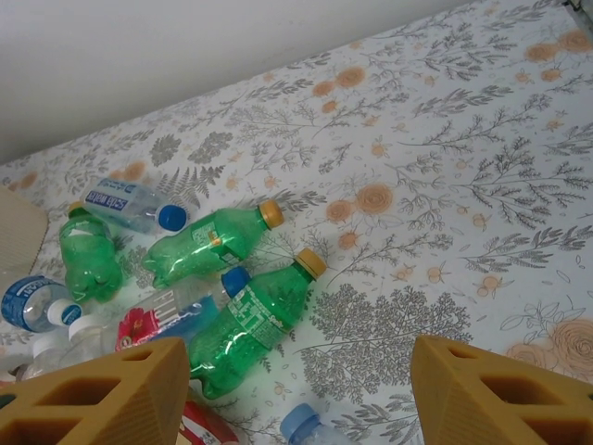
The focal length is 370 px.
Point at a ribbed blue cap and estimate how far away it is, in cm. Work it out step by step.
Pixel: (171, 215)
Endpoints: (166, 229), (178, 206)
Size in pixels = √((178 − 166)² + (229 − 206)²) = 26 px
Real size ≈ 3.2 cm
Depth = focal length × real size ÷ size in pixels = 370 × 3.2 ÷ 26 = 45.5 cm
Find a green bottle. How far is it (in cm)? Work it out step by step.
Pixel: (266, 310)
Endpoints: (199, 378), (318, 257)
Size in pixels = √((318 − 199)² + (378 − 257)²) = 170 px
Real size ≈ 15.3 cm
Depth = focal length × real size ÷ size in pixels = 370 × 15.3 ÷ 170 = 33.3 cm
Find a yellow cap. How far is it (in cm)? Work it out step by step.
Pixel: (308, 259)
Endpoints: (300, 251), (322, 273)
Size in pixels = √((322 − 300)² + (273 − 251)²) = 31 px
Real size ≈ 2.9 cm
Depth = focal length × real size ÷ size in pixels = 370 × 2.9 ÷ 31 = 34.6 cm
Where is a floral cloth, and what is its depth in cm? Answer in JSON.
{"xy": [421, 150], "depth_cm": 40.9}
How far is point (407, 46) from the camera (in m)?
0.492
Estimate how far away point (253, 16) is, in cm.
55.2
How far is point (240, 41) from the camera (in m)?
0.586
